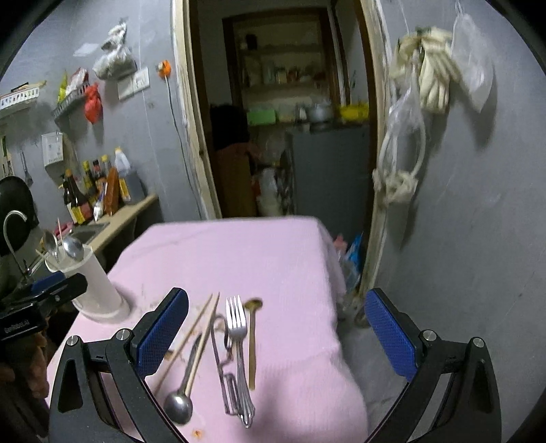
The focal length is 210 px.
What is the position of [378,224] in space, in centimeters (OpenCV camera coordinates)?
(44.8, -2.5, 82.8)

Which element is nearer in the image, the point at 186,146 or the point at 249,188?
the point at 186,146

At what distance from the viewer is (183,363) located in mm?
208

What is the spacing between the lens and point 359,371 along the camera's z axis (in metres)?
0.73

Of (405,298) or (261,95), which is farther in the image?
(261,95)

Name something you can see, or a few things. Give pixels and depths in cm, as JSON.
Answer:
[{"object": "spoon", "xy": [183, 392], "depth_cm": 16.8}, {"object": "fork", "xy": [237, 341], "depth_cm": 24.0}, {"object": "pink tablecloth", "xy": [239, 259], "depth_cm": 38.4}]

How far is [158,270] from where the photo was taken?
1.202ft

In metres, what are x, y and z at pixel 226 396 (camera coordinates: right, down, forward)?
(-0.053, 0.182, 0.171)

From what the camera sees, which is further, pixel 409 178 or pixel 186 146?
pixel 186 146

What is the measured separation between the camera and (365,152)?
1.02 metres

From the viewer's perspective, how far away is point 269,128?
1.79 m

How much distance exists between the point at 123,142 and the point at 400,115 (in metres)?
1.04

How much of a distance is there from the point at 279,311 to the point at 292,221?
245 mm

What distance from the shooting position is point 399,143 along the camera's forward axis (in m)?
0.59

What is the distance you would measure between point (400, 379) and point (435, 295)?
0.47 metres

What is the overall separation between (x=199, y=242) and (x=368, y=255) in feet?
2.69

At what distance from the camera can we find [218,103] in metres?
1.62

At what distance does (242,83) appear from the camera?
1.56 m
